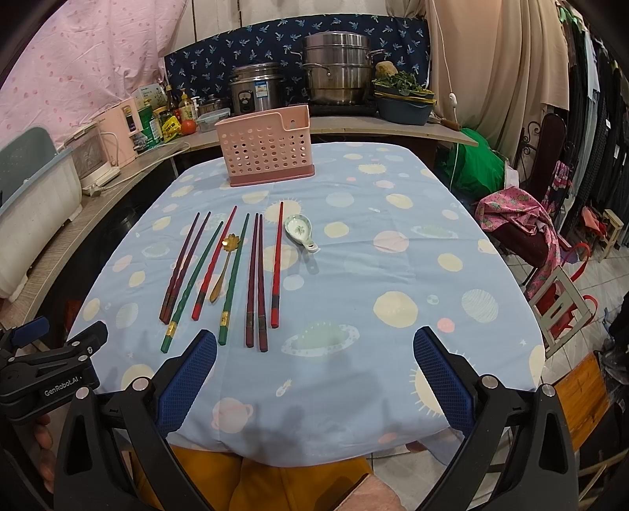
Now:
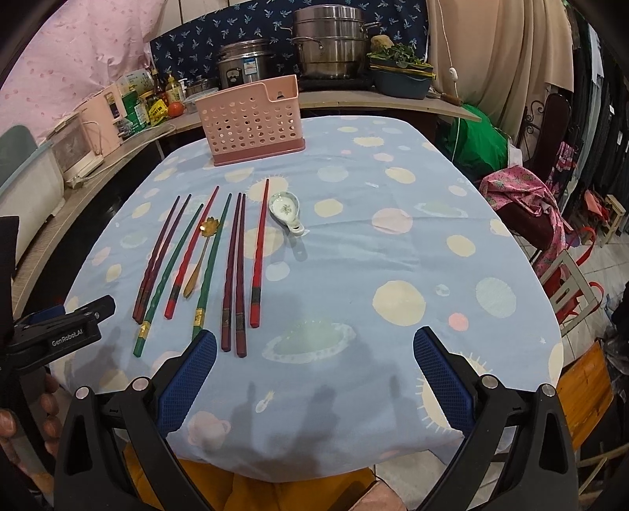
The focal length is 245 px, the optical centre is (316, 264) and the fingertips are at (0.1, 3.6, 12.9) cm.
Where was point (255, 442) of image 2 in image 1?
[273, 425]
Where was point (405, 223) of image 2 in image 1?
[402, 244]
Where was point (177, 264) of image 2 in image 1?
[201, 273]
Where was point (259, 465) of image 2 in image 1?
[274, 449]
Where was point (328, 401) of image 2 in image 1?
[337, 389]
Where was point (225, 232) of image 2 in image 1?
[246, 248]
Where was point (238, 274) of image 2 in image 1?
[259, 284]
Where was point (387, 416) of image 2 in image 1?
[386, 402]
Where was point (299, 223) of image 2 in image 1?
[313, 242]
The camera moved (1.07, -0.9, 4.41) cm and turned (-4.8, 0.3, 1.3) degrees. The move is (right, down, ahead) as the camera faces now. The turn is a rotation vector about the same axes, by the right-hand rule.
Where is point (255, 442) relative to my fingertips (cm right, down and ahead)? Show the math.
Match in image 1: (273, 425)
Lens distortion: too large to triangulate
Estimated depth ≈ 13.8 cm
Right of the camera ≈ -4.4 cm
Down from the camera ≈ 12.9 cm
From the fingertips = (right, down, depth) − fingertips = (-4.4, 12.9, 13.8) − (0.1, 3.6, 12.9) = (-4.5, 9.3, 0.9) cm
Is that point where the fingertips would close? no
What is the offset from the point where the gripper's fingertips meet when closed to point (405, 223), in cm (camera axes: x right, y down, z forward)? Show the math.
Match in image 1: (402, 244)
Lens distortion: small
With the camera's turn undone = (402, 244) rotated by (4.8, -0.3, -1.3) degrees = (401, 221)
Disparity in x = 401 − 405 = -4 px, too small to triangulate
Estimated depth ≈ 26.6 cm
Right of the camera ≈ 10.2 cm
Down from the camera ≈ -4.7 cm
From the fingertips = (right, down, depth) − fingertips = (10.2, -4.7, 26.6) − (0.1, 3.6, 12.9) = (10.1, -8.3, 13.7) cm
Is that point where the fingertips would close? no
